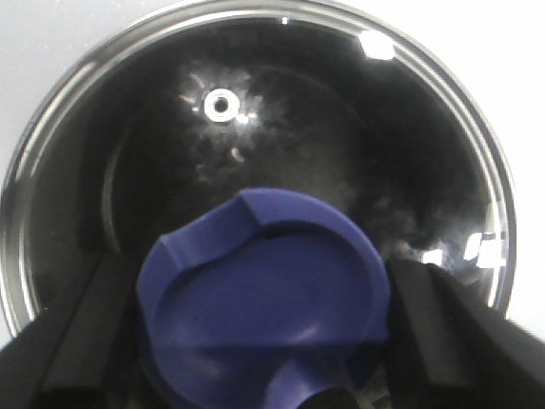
farther from viewpoint the knob seen at (x=266, y=296) vs the point at (x=504, y=111) ... the point at (x=504, y=111)
the point at (x=109, y=229) depth value ... 23.3 centimeters
viewer distance to the point at (x=30, y=205) ... 15.7 centimeters
the point at (x=429, y=84) depth ... 15.6 centimeters
the point at (x=515, y=75) depth value ... 24.6 centimeters
the point at (x=470, y=60) z-depth ... 24.3 centimeters
depth to the point at (x=511, y=347) ... 7.8 centimeters
